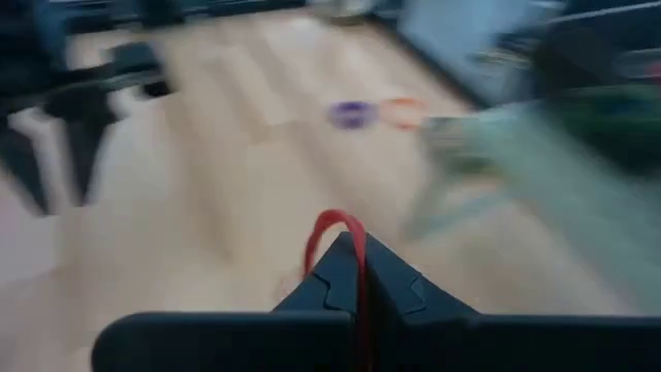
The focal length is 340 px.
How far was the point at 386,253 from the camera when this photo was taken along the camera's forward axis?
8.7cm

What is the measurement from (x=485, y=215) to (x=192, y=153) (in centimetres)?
33.7

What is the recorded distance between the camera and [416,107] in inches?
18.93

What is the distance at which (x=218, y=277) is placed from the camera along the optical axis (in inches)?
11.55

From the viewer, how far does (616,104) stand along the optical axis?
205 millimetres

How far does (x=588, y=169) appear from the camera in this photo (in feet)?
0.660

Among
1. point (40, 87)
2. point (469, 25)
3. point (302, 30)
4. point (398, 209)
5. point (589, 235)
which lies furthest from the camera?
point (469, 25)

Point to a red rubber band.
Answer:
[331,229]

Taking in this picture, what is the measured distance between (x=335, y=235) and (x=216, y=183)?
0.139 meters

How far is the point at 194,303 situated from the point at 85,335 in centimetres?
8.1

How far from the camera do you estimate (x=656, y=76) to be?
23.6 centimetres

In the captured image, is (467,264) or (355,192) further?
(355,192)

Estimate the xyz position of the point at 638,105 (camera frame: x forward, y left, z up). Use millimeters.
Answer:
(208, -195, 51)

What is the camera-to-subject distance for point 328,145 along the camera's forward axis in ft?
1.356

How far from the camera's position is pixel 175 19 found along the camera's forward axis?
0.560 meters

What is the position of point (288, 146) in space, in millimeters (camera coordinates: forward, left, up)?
(405, 48, 50)

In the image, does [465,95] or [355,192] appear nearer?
[355,192]

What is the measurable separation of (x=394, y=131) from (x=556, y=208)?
0.279 meters
